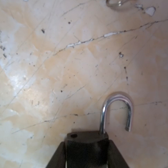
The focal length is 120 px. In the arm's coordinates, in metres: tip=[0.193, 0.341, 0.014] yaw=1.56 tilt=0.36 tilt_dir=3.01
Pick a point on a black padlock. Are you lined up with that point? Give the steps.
Black padlock: pixel (86, 154)
Going straight down, the gripper lands at: (83, 149)
Error right in the picture ≈ 0.002 m
Error up in the picture ≈ 0.004 m
Picture right, in the arm's axes = (cos(yaw), sin(yaw)) = (cos(1.56), sin(1.56)) = (0.011, 1.000)
Picture up, in the arm's axes = (-sin(yaw), cos(yaw)) = (-1.000, 0.011)
Move = error right · picture right + error up · picture up = 0.002 · (0.011, 1.000) + 0.004 · (-1.000, 0.011) = (-0.004, 0.002) m
Goal = tip + move = (0.193, 0.341) + (-0.004, 0.002) = (0.189, 0.343) m
Distance to move = √((-0.004)² + 0.002²) = 0.004 m
Lined up (within 0.02 m)? 0.004 < 0.02, so yes
